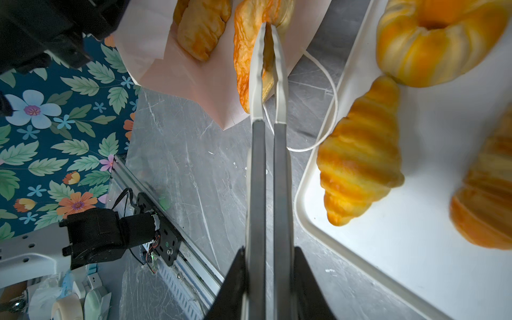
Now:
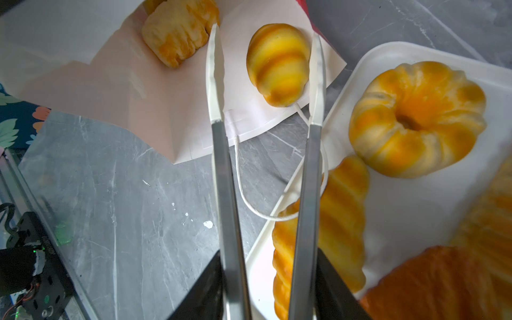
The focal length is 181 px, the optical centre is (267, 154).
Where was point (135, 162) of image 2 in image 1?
[200, 140]
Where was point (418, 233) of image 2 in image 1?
[459, 132]
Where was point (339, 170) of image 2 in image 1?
[369, 92]
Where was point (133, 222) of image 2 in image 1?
[209, 183]
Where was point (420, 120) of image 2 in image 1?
[448, 20]
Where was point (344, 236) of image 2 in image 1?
[377, 142]
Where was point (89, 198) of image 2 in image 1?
[175, 174]
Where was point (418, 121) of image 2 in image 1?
[446, 21]
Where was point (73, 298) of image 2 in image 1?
[182, 242]
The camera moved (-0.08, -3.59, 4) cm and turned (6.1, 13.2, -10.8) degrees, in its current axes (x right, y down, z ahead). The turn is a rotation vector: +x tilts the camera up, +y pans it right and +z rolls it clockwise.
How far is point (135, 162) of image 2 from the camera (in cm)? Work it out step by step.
Same point in image 1: (200, 140)
Lens distortion: small
Without the rotation = (200, 140) rotated by (-6.1, -13.2, 10.8) degrees = (151, 141)
Shift in y = 141 - 162 = -21 px
Pixels from centre = 141 - 154 = -13 px
Depth = (focal length * move down - pixels from centre * move ahead) / shift = (181 * (-3.59) - (-13) * 4) / (-21) = (-649.79 - (-52)) / (-21) = -597.79 / (-21) = 28.5 cm
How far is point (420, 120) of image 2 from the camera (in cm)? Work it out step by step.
Same point in image 1: (448, 20)
Lens distortion: small, but non-square pixels can throw off triangulation
Estimated depth ~ 14.7 cm
